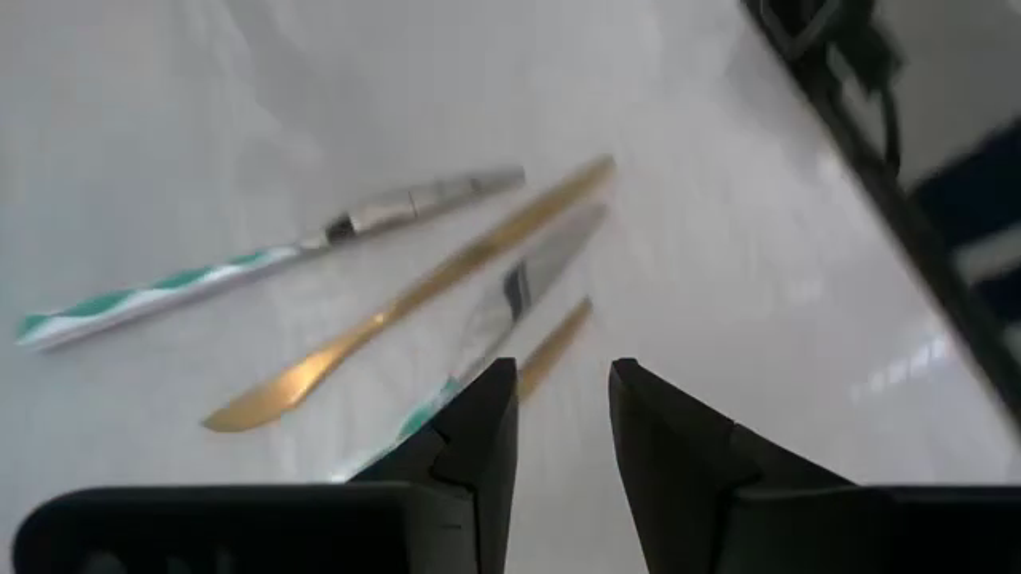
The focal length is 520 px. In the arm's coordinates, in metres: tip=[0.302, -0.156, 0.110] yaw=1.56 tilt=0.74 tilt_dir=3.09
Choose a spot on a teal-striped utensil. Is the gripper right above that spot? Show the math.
Teal-striped utensil: pixel (240, 273)
Where the gripper would land: (533, 440)
Gap right in the picture ≈ -0.130 m
Gap up in the picture ≈ 0.073 m
Picture right, in the arm's axes = (cos(yaw), sin(yaw)) = (cos(1.56), sin(1.56)) = (0.011, 1.000)
Picture up, in the arm's axes = (-sin(yaw), cos(yaw)) = (-1.000, 0.011)
Move = gap right × picture right + gap up × picture up = -0.130 × (0.011, 1.000) + 0.073 × (-1.000, 0.011) = (-0.074, -0.129) m
New position = tip + move = (0.302, -0.156) + (-0.074, -0.129) = (0.228, -0.285) m
Distance to move = √((-0.074)² + (-0.129)²) = 0.149 m
Lined up (within 0.02 m)? 0.149 ≥ 0.02, so no
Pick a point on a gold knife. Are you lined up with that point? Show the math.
Gold knife: pixel (399, 306)
Where the gripper would land: (533, 440)
Gap right in the picture ≈ -0.059 m
Gap up in the picture ≈ 0.057 m
Picture right, in the arm's axes = (cos(yaw), sin(yaw)) = (cos(1.56), sin(1.56)) = (0.011, 1.000)
Picture up, in the arm's axes = (-sin(yaw), cos(yaw)) = (-1.000, 0.011)
Move = gap right × picture right + gap up × picture up = -0.059 × (0.011, 1.000) + 0.057 × (-1.000, 0.011) = (-0.058, -0.058) m
New position = tip + move = (0.302, -0.156) + (-0.058, -0.058) = (0.244, -0.214) m
Distance to move = √((-0.058)² + (-0.058)²) = 0.082 m
Lined up (within 0.02 m)? 0.082 ≥ 0.02, so no
